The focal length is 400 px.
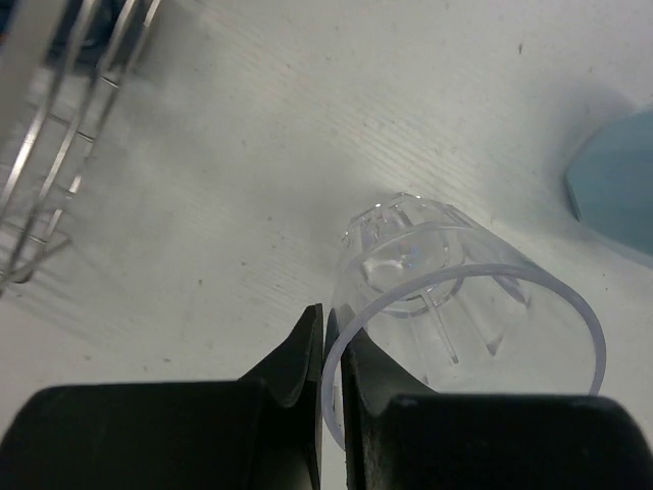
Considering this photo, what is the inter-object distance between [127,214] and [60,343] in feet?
0.318

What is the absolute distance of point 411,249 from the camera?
225 millimetres

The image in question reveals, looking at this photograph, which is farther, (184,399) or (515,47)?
(515,47)

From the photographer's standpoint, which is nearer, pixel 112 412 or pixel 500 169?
pixel 112 412

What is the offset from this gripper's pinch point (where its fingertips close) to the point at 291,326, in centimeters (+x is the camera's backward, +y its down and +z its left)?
(-9.5, 2.8, 2.5)

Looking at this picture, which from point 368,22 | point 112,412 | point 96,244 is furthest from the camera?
point 96,244

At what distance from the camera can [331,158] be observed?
0.222m

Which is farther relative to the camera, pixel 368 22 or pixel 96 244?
pixel 96 244

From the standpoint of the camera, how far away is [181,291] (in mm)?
241

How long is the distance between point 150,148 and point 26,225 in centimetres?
8.9

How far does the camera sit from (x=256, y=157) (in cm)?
22.2

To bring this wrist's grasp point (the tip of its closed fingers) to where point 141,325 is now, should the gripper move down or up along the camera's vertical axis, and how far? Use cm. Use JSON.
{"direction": "down", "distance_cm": 2.8}

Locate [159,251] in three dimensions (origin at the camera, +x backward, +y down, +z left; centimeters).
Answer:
(-23.5, 0.0, 10.3)

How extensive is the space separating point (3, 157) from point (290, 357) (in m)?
0.233

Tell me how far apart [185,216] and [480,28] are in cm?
19.0

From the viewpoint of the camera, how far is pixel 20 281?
24.0 centimetres

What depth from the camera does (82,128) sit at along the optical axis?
0.220 m

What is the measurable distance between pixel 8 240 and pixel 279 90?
0.602 feet

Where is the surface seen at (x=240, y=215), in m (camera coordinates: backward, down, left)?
(-0.230, -0.020, 0.054)

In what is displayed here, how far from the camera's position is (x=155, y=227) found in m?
0.232

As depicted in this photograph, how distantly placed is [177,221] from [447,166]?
157mm

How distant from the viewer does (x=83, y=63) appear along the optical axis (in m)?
0.167

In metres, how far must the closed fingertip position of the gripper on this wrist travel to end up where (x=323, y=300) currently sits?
0.093

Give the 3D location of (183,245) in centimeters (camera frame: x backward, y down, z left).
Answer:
(-23.4, -0.3, 8.9)

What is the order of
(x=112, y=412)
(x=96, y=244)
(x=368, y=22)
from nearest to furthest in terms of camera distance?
1. (x=112, y=412)
2. (x=368, y=22)
3. (x=96, y=244)

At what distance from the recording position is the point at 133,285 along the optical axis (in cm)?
24.0

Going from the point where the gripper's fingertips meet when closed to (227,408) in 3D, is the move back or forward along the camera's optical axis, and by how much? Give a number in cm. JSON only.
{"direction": "back", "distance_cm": 11.7}
